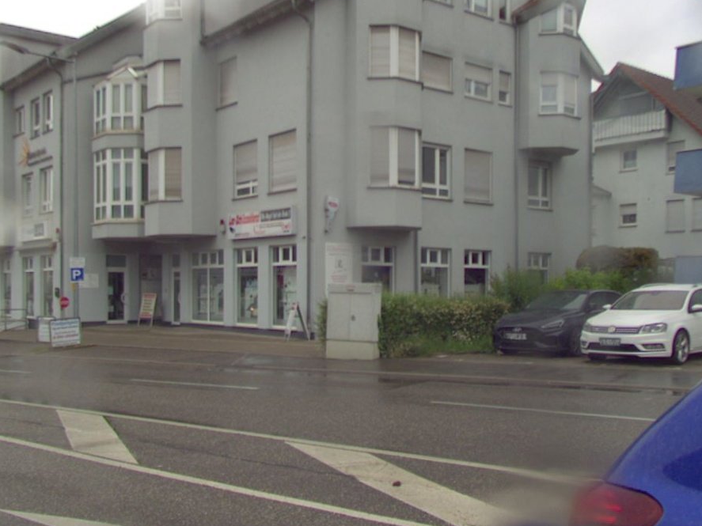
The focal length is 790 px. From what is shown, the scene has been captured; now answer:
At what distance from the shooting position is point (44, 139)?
97.1 ft

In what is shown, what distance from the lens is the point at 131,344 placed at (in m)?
22.8

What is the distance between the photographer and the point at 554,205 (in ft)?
96.2

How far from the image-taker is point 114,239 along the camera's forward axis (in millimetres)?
26786

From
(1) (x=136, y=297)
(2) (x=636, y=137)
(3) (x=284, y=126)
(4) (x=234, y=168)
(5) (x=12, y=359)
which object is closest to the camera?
(5) (x=12, y=359)

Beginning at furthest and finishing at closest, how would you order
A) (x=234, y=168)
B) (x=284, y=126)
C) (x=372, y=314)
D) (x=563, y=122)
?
(x=563, y=122) > (x=234, y=168) > (x=284, y=126) > (x=372, y=314)

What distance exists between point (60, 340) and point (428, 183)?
13036 mm

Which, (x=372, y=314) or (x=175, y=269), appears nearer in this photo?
(x=372, y=314)

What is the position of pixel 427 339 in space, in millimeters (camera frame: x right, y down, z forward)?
(1666, 1641, 17332)

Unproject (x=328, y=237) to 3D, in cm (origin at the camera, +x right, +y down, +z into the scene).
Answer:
(-65, -69, 2228)

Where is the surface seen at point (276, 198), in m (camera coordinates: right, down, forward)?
(-2.21, -1.84, 23.34)

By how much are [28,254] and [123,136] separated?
24.5 feet

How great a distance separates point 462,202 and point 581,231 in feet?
22.1

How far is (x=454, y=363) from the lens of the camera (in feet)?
51.0

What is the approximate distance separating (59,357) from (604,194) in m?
29.6

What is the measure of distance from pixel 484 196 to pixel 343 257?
665 centimetres

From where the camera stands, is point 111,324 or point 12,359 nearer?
point 12,359

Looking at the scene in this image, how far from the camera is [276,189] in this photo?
927 inches

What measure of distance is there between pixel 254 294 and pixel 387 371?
928cm

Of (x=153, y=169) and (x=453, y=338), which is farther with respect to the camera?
(x=153, y=169)

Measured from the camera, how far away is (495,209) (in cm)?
2712

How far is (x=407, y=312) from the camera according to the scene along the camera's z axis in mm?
17026

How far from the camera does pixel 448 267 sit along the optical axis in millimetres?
25703
